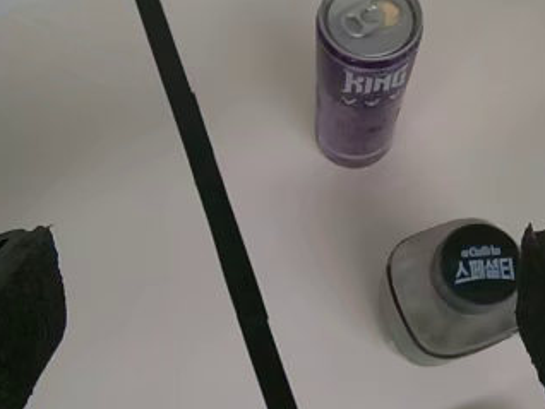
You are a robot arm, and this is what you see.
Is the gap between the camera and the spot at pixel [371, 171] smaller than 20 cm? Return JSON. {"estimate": false}
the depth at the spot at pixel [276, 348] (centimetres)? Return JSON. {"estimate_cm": 44.8}
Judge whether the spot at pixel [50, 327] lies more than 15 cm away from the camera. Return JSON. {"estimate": false}
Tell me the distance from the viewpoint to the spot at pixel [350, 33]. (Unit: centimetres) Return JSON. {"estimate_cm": 34.6}
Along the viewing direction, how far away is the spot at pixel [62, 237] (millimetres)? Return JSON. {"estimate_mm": 481}
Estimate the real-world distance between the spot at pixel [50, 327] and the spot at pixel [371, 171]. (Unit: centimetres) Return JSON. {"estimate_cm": 38.5}
